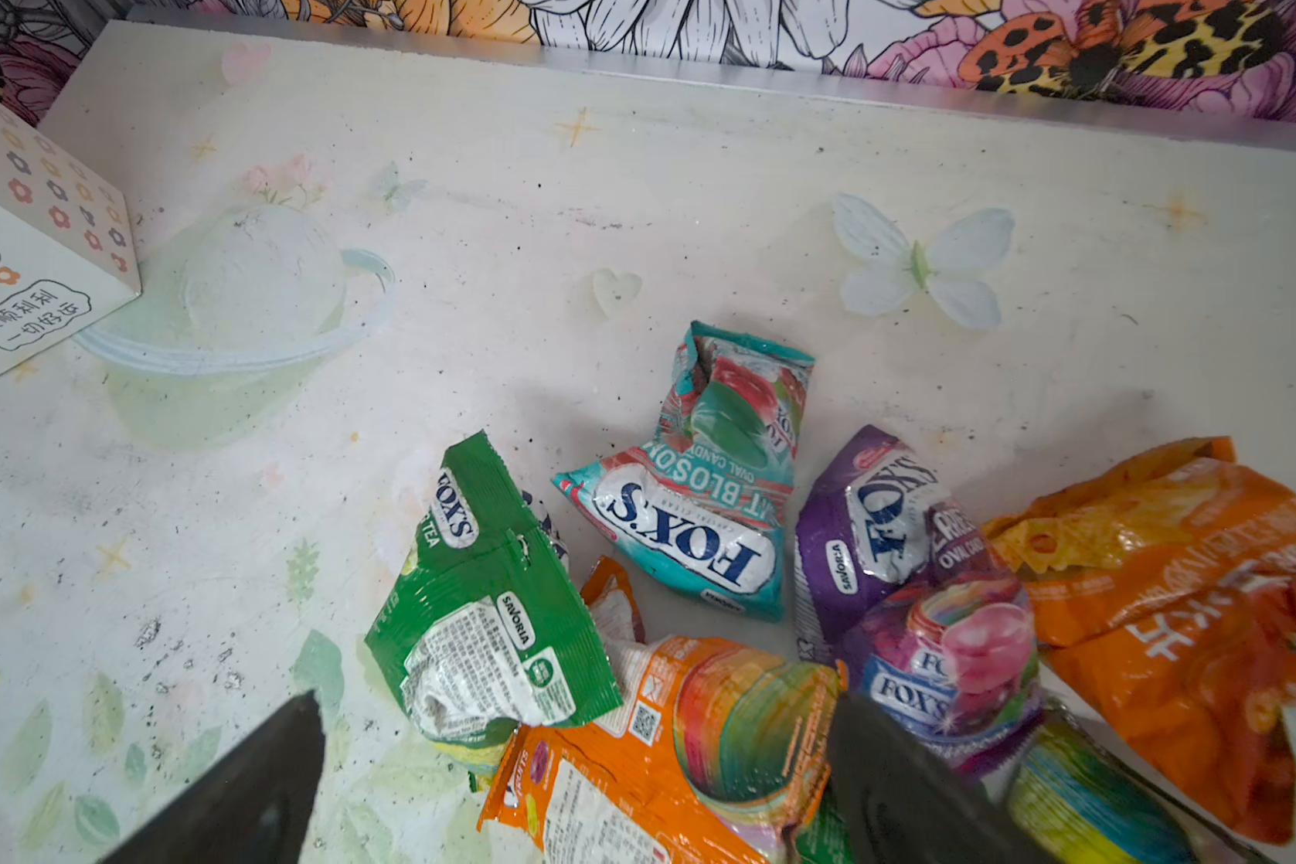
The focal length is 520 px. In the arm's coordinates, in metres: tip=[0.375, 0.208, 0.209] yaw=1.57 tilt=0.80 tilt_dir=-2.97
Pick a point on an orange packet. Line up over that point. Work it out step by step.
Orange packet: pixel (1139, 537)
Going straight down, the gripper lands at: (626, 660)
Gap right in the picture ~ 0.213 m
Gap up in the picture ~ 0.045 m
Picture right, in the arm's axes = (cos(yaw), sin(yaw)) = (cos(1.57), sin(1.57)) = (0.001, 1.000)
Picture up, in the arm's axes = (-sin(yaw), cos(yaw)) = (-1.000, 0.001)
Move = gap right * picture right + gap up * picture up = 0.213 * (0.001, 1.000) + 0.045 * (-1.000, 0.001) = (-0.045, 0.213) m
Goal = tip + move = (0.375, 0.208) + (-0.045, 0.213) = (0.330, 0.421) m
Length of the move = sqrt((-0.045)**2 + 0.213**2) = 0.218 m
Already lined up (within 0.02 m)? 0.218 >= 0.02, so no
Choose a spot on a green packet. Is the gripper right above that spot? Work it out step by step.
Green packet: pixel (484, 643)
Going straight down, the gripper lands at: (626, 660)
Gap right in the picture ~ -0.052 m
Gap up in the picture ~ 0.009 m
Picture right, in the arm's axes = (cos(yaw), sin(yaw)) = (cos(1.57), sin(1.57)) = (0.001, 1.000)
Picture up, in the arm's axes = (-sin(yaw), cos(yaw)) = (-1.000, 0.001)
Move = gap right * picture right + gap up * picture up = -0.052 * (0.001, 1.000) + 0.009 * (-1.000, 0.001) = (-0.009, -0.052) m
Goal = tip + move = (0.375, 0.208) + (-0.009, -0.052) = (0.366, 0.156) m
Length of the move = sqrt((-0.009)**2 + (-0.052)**2) = 0.053 m
Lined up (within 0.02 m)? 0.053 >= 0.02, so no
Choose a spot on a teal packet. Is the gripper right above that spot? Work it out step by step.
Teal packet: pixel (685, 498)
Going straight down, the gripper lands at: (626, 660)
Gap right in the picture ~ 0.029 m
Gap up in the picture ~ 0.064 m
Picture right, in the arm's axes = (cos(yaw), sin(yaw)) = (cos(1.57), sin(1.57)) = (0.001, 1.000)
Picture up, in the arm's axes = (-sin(yaw), cos(yaw)) = (-1.000, 0.001)
Move = gap right * picture right + gap up * picture up = 0.029 * (0.001, 1.000) + 0.064 * (-1.000, 0.001) = (-0.064, 0.029) m
Goal = tip + move = (0.375, 0.208) + (-0.064, 0.029) = (0.311, 0.237) m
Length of the move = sqrt((-0.064)**2 + 0.029**2) = 0.070 m
Lined up (within 0.02 m)? 0.070 >= 0.02, so no
